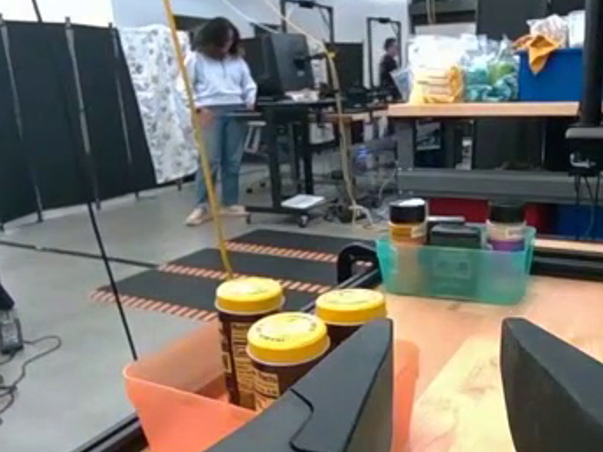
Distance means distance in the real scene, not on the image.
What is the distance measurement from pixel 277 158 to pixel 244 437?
4654 mm

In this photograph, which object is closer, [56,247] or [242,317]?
[242,317]

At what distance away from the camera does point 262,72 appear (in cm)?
444.2

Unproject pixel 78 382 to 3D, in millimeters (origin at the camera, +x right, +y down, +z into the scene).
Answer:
(-864, 620, 2356)

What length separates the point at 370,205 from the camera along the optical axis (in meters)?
4.700

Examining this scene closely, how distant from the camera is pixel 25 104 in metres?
5.216

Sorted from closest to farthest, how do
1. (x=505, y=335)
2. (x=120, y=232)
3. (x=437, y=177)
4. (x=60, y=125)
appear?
1. (x=505, y=335)
2. (x=437, y=177)
3. (x=120, y=232)
4. (x=60, y=125)

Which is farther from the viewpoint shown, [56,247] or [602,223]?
[56,247]

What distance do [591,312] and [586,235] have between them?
5.794 ft

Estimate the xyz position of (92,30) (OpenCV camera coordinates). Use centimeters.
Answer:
(-191.5, -181.5, 573.1)

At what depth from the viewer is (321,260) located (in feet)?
11.957

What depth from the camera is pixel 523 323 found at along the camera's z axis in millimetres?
97

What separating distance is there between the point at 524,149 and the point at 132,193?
4.432 metres

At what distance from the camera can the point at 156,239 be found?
4464mm

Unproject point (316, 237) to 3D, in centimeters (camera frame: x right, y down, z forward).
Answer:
(12.3, 8.6, 417.5)

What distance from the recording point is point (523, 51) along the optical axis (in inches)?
87.24

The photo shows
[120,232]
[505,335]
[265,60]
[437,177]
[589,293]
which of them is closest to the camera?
[505,335]

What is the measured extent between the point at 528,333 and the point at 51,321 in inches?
126.58

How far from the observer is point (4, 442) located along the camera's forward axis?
6.529 ft

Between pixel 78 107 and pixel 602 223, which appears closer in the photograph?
pixel 602 223

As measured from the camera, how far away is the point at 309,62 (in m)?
4.622

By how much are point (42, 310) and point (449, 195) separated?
7.239 feet

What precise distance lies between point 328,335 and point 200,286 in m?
3.062
